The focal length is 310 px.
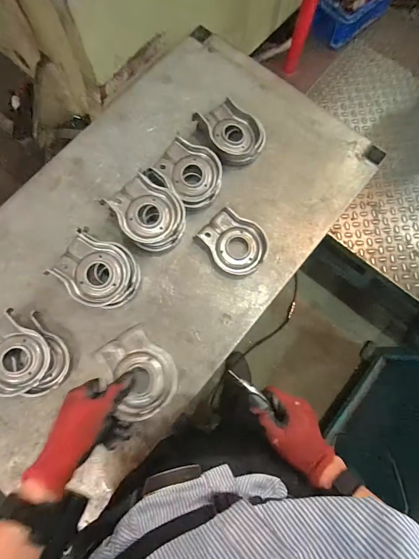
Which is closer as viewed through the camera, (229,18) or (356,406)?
(229,18)

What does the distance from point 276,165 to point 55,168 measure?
0.427 metres

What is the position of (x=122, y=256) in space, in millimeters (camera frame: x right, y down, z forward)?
(-146, -39, 512)

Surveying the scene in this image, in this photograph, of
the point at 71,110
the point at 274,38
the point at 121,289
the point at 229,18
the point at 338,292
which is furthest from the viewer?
the point at 338,292

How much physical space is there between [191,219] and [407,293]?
2.711 feet

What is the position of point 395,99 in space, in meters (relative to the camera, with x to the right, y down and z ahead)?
(0.700, -0.674, 1.148)

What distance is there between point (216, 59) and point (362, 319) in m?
1.049

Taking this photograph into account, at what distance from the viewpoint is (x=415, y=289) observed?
99.7 cm

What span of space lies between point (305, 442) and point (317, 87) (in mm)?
1216

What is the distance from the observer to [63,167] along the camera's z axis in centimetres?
58.8

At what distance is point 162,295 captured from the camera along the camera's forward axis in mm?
547

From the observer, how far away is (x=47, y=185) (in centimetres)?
58.2

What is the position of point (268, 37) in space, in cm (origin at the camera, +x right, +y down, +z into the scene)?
(20.7, -84.5, 106.8)

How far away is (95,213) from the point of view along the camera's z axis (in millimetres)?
585

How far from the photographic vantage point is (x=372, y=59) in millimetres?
1207

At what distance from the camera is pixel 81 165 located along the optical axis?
0.593m

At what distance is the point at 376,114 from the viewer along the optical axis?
3.696ft

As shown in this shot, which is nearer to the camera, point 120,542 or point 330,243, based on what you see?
point 120,542

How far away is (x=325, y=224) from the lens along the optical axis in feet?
1.884

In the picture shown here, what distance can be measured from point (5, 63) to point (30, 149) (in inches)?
19.10

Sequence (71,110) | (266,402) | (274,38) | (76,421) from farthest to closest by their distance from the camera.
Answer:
(71,110) > (274,38) > (266,402) > (76,421)

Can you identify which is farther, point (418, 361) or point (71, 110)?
point (71, 110)

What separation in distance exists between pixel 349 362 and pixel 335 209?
884 mm
